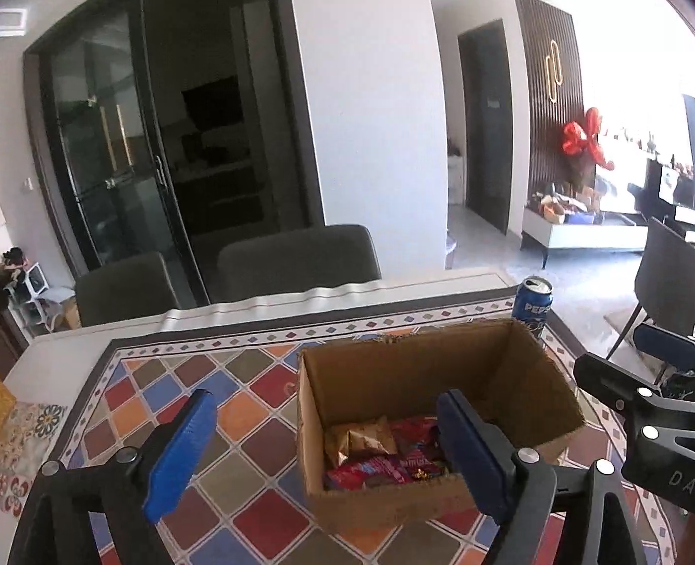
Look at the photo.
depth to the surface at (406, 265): 1.54 meters.
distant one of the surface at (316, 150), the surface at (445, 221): The surface at (445, 221).
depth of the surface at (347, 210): 1.35 meters.
